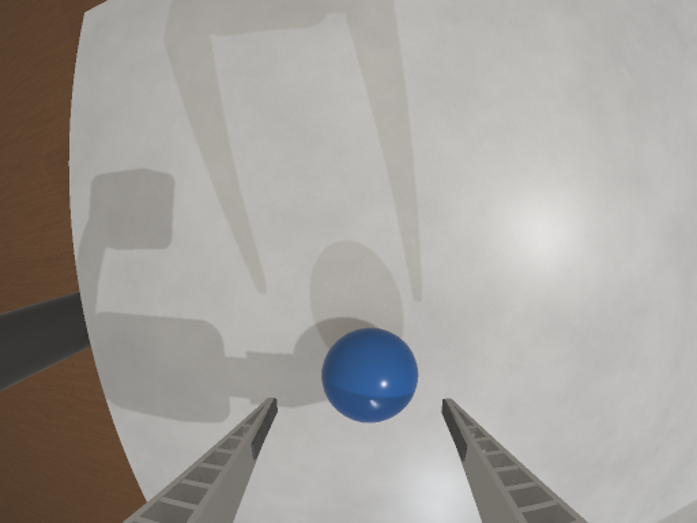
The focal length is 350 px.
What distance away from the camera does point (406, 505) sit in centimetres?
18.3

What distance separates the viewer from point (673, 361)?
0.160 m

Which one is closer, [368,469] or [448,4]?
[448,4]

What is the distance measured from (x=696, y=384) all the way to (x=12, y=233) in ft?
6.355

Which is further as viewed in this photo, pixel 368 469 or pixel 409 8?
pixel 368 469

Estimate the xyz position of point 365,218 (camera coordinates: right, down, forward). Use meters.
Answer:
(0.008, -0.020, 0.165)

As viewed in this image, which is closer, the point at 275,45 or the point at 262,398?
the point at 275,45

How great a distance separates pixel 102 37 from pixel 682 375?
0.459m

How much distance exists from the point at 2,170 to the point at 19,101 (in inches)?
12.70

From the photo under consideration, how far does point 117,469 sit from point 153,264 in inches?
62.95

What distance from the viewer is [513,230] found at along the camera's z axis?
0.525 feet

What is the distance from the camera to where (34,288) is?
3.467 feet

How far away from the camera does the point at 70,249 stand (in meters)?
1.020

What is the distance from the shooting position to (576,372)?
0.166 metres

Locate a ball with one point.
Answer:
[369,375]

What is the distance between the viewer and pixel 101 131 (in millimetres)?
168

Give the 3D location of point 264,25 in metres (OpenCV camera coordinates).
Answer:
(-0.045, -0.126, 0.156)

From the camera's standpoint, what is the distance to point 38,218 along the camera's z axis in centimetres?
101.9
